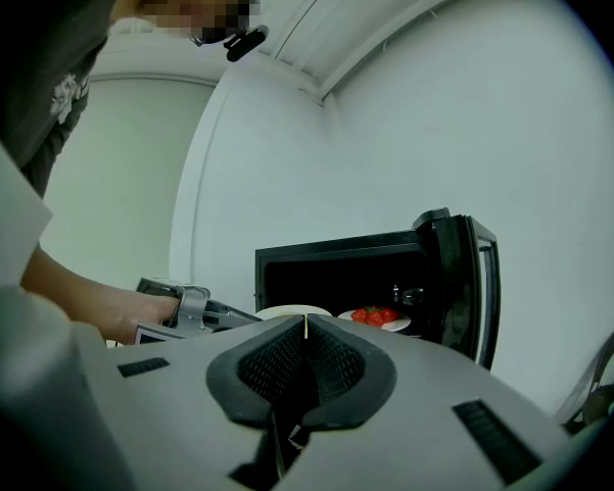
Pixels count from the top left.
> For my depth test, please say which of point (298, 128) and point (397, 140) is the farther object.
Point (298, 128).
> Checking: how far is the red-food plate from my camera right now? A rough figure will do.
27 cm.
